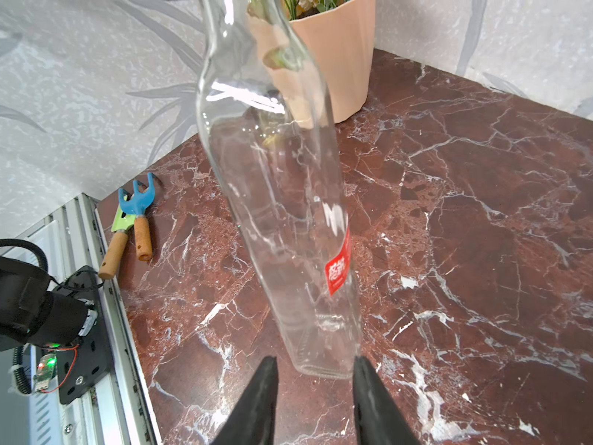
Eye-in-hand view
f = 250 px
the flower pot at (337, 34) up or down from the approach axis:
up
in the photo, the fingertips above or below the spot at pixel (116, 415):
above
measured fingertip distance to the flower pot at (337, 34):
0.40 metres
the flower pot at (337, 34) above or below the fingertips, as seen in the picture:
above
